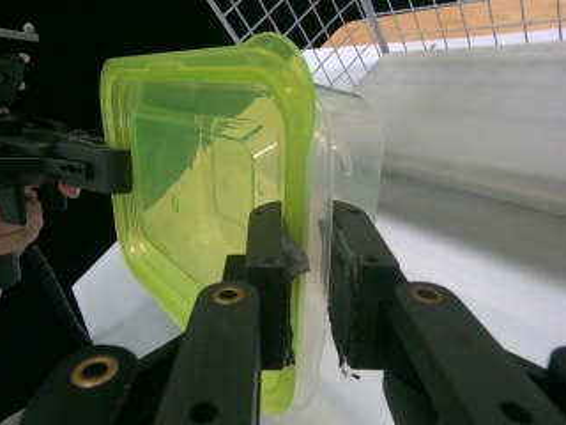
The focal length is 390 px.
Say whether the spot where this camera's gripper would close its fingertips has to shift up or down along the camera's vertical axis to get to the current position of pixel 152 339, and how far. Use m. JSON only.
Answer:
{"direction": "down", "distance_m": 0.117}

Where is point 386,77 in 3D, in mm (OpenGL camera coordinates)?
(111, 145, -415)

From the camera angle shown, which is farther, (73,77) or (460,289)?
(73,77)

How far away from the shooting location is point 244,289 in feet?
0.23

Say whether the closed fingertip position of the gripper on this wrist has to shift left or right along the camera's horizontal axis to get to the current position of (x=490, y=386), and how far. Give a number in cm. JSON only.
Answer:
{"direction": "right", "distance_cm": 2.0}

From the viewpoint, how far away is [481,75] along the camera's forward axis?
1.106ft

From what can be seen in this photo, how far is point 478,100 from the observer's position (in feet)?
1.05

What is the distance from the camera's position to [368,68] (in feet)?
1.51

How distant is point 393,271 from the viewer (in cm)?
7.3

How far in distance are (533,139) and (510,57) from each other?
10.4cm

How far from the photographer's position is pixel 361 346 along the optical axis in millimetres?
75

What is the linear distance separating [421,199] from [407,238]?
0.04 meters

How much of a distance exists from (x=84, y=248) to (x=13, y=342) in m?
0.39

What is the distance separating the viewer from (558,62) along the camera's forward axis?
0.30m

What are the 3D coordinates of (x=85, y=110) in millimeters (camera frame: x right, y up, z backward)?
(-523, 270, -1000)

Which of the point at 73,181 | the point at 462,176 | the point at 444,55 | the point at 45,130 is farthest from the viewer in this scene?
the point at 444,55

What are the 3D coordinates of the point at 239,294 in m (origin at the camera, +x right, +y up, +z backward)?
(-0.008, -0.015, -0.069)

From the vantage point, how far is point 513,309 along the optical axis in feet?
0.74

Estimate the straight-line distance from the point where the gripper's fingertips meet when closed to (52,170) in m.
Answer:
0.15

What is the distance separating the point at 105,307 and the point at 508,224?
1.388 ft

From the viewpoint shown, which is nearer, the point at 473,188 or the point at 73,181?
the point at 73,181

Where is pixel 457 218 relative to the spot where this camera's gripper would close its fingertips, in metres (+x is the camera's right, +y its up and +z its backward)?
(0.121, 0.002, -0.169)

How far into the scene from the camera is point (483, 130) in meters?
0.30

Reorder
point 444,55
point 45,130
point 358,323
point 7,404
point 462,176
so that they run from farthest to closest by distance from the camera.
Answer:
point 7,404, point 444,55, point 462,176, point 45,130, point 358,323

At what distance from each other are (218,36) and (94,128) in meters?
0.45

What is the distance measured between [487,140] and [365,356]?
0.879 feet

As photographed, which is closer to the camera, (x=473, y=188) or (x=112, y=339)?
(x=473, y=188)
